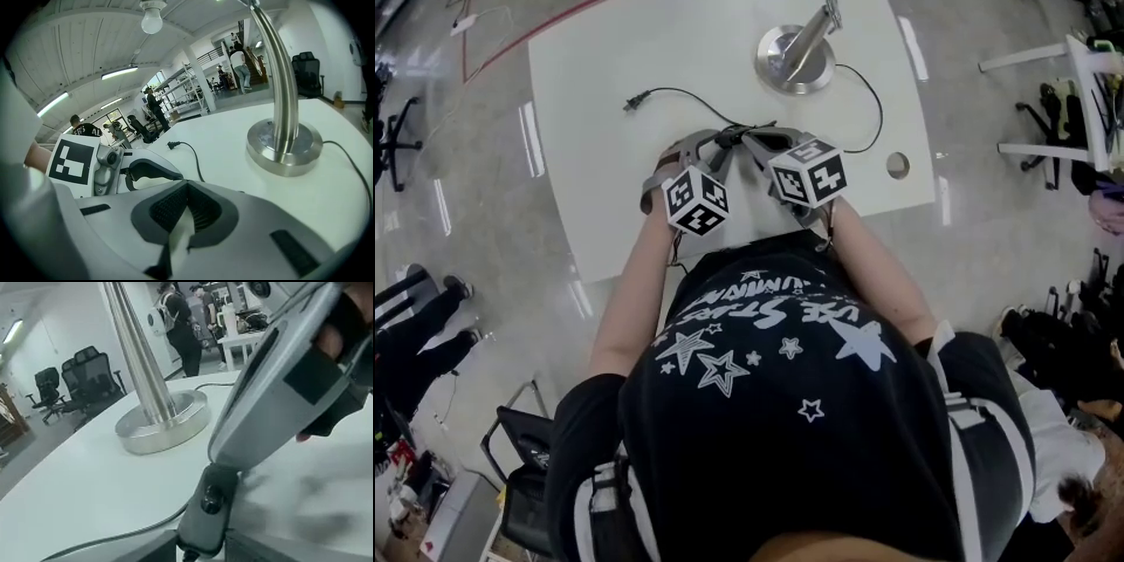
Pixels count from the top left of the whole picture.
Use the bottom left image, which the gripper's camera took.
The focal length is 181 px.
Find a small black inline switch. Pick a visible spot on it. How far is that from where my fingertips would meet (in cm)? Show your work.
Where the fingertips would meet: pixel (212, 527), depth ≈ 11.0 cm
Small black inline switch: pixel (204, 514), depth ≈ 9.7 cm
Forward = object depth − fingertip depth = 9.7 − 11.0 = -1.3 cm
Right of the fingertips ≈ -0.5 cm
Down from the fingertips ≈ -1.5 cm
Total distance = √(forward² + right² + down²) = √((-1.3)² + (-0.5)² + (-1.5)²) = 2.0 cm
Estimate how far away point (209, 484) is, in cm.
11.4
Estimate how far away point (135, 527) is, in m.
0.143
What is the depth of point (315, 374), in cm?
6.6
